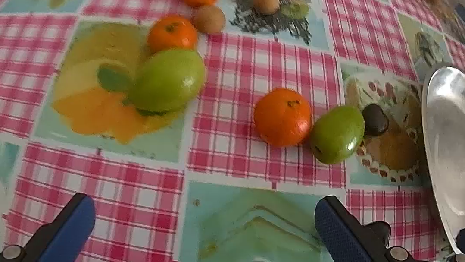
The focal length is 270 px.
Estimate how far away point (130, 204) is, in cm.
16.2
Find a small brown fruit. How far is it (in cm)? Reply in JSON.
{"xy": [209, 19], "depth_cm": 20.6}
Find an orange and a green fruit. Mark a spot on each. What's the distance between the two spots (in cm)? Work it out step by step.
Orange: at (283, 112), depth ~ 16.2 cm
Green fruit: at (338, 130), depth ~ 16.2 cm
Offset in the image plane ~ 4.2 cm
Depth offset = 16.2 - 16.2 = 0.0 cm
Distance = sqrt(offset in the image plane**2 + depth offset**2) = sqrt(4.2**2 + 0.0**2) = 4.2 cm
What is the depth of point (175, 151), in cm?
17.9
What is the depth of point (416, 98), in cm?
22.1
